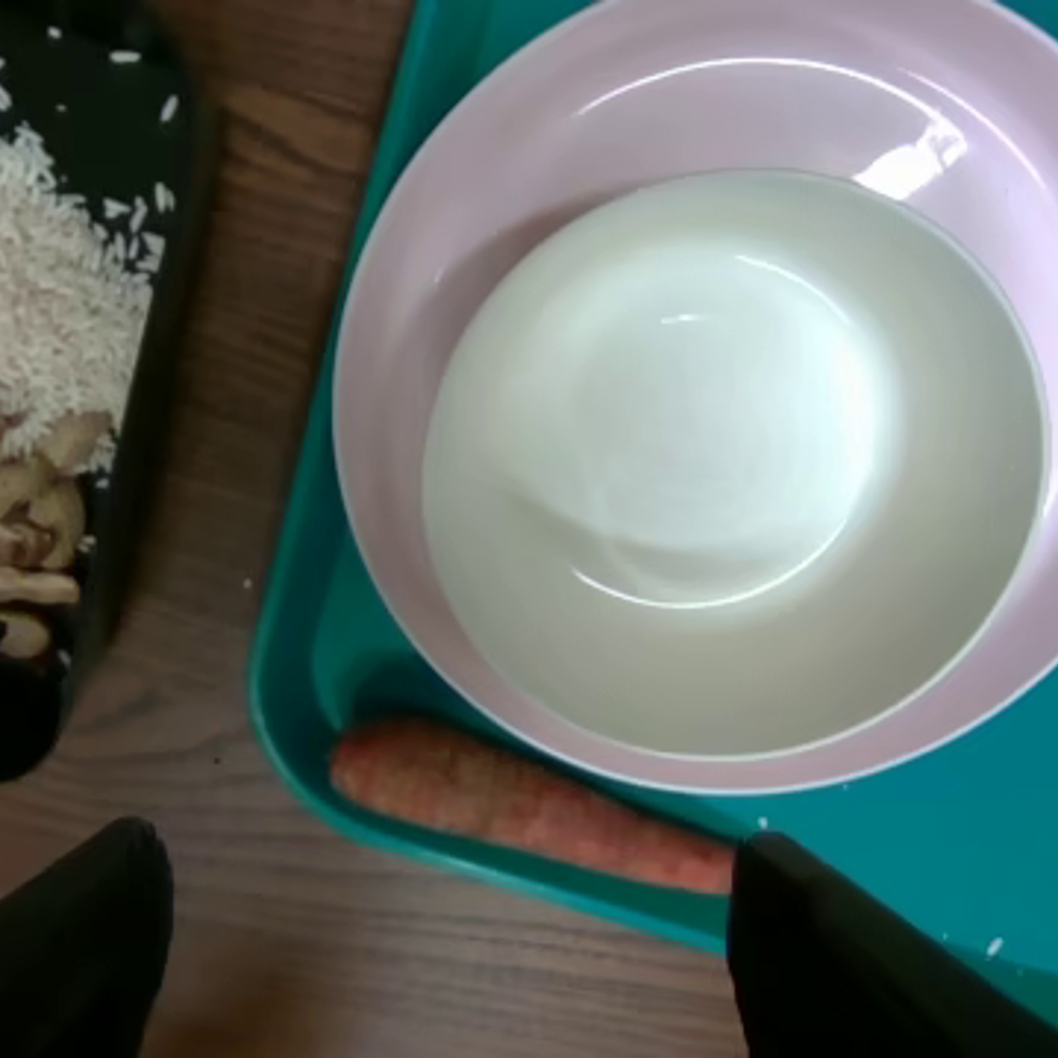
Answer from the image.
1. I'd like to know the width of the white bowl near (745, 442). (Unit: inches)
Roughly 4.8 in.
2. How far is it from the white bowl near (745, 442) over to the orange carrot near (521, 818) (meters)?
Roughly 0.109 m.
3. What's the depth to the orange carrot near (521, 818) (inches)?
Roughly 9.6 in.
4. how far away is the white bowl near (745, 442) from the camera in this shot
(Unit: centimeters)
Roughly 22.6 cm.
